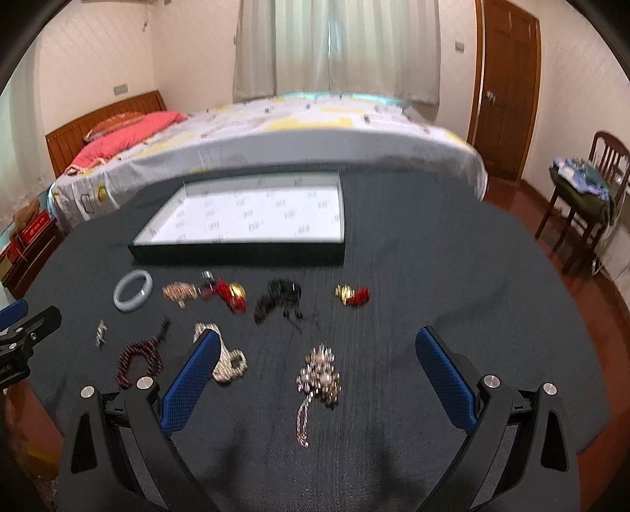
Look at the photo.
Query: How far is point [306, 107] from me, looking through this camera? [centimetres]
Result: Roughly 100.0 cm.
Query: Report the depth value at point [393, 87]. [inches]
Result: Its depth is about 56.2 in.
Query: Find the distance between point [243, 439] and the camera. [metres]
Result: I'd say 0.147 m.
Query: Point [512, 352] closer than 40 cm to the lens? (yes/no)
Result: Yes
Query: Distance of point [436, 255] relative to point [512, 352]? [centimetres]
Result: Around 16.4 cm, point to point.
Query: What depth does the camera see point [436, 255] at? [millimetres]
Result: Approximately 298 mm.
